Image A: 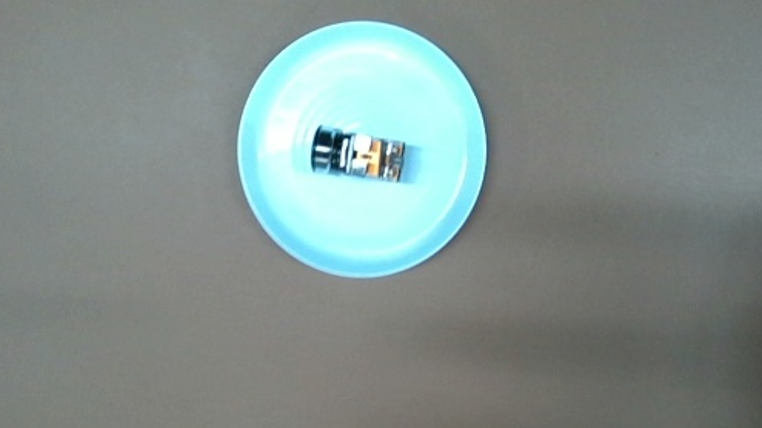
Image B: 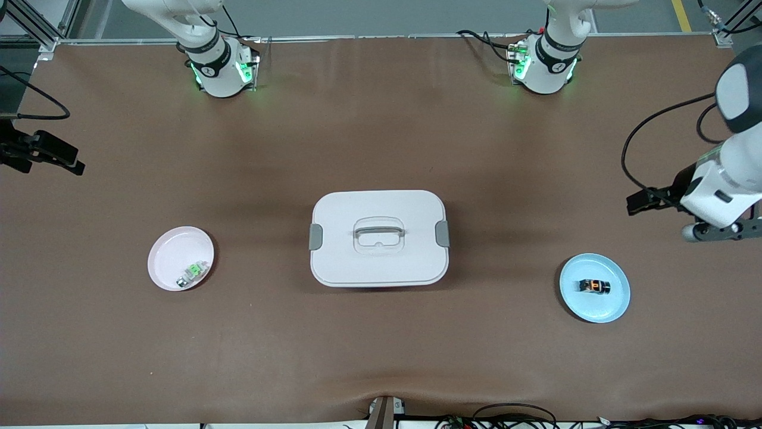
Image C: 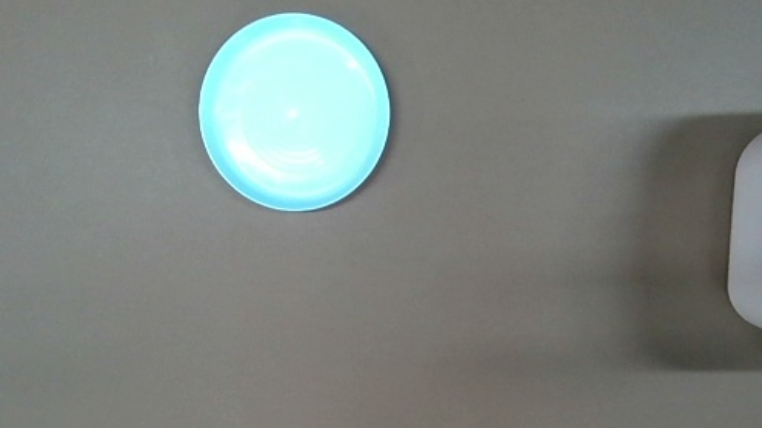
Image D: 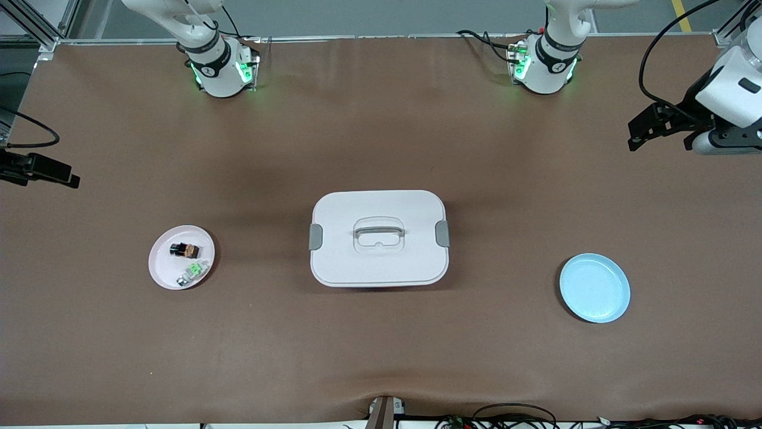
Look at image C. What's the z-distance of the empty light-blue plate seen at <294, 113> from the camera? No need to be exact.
585mm
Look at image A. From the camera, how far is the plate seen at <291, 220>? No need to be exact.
468mm
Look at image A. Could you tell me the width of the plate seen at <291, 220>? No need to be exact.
186mm
